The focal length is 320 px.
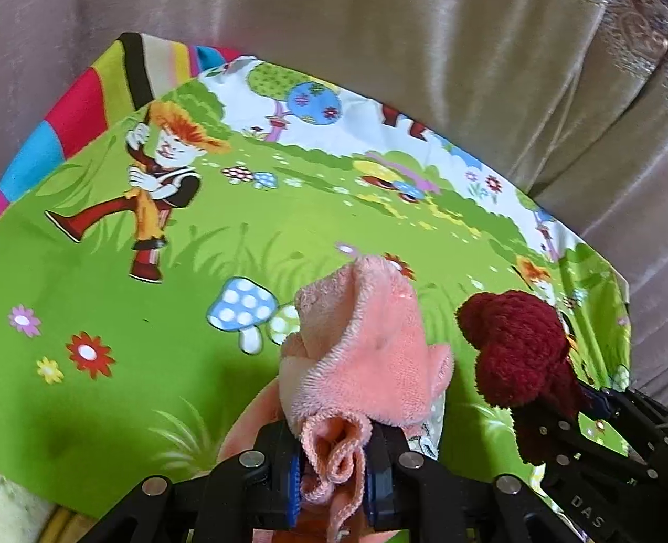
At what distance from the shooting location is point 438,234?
42.8 cm

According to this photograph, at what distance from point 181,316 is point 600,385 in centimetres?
59.5

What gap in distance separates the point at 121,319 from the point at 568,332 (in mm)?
589

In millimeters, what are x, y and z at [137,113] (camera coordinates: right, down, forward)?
(-201, -173, 264)

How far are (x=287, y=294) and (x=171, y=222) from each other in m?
0.124

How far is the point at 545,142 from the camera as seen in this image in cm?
51.7

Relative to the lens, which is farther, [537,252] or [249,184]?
[537,252]

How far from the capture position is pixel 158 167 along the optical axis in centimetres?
29.6

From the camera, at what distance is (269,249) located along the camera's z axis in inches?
11.00

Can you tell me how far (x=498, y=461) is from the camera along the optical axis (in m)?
0.218

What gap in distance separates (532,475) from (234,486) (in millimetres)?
303

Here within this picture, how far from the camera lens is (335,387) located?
85 millimetres

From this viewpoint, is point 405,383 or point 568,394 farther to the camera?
point 568,394

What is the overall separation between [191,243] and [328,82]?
0.426m

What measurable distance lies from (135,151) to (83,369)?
225 mm

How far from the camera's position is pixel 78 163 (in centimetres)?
19.8

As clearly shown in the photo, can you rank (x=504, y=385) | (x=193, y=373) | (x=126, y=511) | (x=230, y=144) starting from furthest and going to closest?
(x=230, y=144) → (x=193, y=373) → (x=504, y=385) → (x=126, y=511)

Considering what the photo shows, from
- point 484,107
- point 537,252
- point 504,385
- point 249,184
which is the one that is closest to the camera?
point 504,385

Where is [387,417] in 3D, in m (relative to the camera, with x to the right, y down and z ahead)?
(0.016, 0.043, 0.087)

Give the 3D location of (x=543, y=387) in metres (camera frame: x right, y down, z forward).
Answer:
(0.116, 0.060, 0.142)

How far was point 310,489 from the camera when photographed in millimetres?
77

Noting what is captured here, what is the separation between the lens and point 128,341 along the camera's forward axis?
0.573 ft

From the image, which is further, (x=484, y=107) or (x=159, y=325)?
(x=484, y=107)
